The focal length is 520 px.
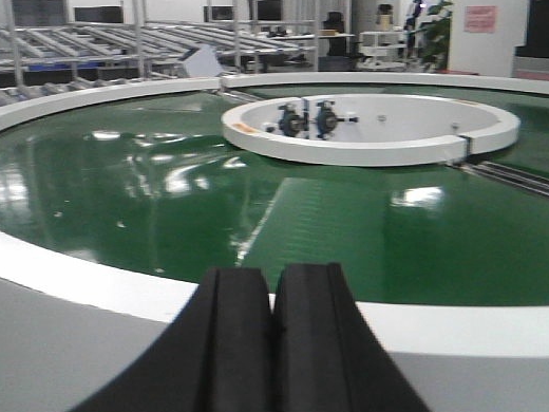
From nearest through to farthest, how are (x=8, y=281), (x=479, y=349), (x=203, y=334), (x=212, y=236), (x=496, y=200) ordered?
(x=203, y=334) < (x=479, y=349) < (x=8, y=281) < (x=212, y=236) < (x=496, y=200)

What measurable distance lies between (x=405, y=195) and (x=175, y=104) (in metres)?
0.906

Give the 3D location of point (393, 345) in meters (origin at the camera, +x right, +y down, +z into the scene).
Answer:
(0.079, 0.092, 0.354)

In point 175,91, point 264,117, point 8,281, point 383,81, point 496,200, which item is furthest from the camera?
point 383,81

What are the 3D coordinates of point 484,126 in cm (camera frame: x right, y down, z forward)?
(46.7, -17.8, 115.9)

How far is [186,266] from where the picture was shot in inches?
21.57

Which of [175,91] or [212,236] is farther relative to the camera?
[175,91]

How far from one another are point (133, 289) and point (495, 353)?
256mm

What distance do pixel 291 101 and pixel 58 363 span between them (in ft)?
3.266

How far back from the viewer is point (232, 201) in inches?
28.75

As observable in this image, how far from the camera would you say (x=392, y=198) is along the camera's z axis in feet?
2.401

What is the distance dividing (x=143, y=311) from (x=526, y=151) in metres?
0.848

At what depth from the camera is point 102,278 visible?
1.377 feet

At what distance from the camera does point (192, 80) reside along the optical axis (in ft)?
5.595

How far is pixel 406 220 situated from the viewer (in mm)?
658

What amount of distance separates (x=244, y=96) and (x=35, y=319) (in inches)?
48.16

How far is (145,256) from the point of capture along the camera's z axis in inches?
22.52

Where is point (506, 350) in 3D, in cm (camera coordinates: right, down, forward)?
(14.9, 9.2, 34.7)

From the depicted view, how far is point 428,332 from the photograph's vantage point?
14.32 inches

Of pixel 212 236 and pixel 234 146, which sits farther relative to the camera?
pixel 234 146

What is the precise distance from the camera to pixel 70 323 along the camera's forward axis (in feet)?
1.311

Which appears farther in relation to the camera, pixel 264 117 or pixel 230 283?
pixel 264 117
